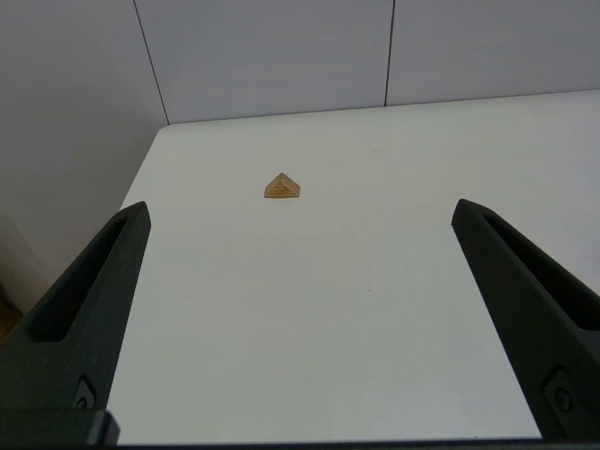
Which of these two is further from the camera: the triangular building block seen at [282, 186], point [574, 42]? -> It's point [574, 42].
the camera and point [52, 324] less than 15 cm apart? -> yes
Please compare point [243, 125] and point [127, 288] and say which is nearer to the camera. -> point [127, 288]
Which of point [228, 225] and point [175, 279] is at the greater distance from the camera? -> Point [228, 225] lies farther out.
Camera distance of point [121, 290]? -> I'd say 9.2 cm.
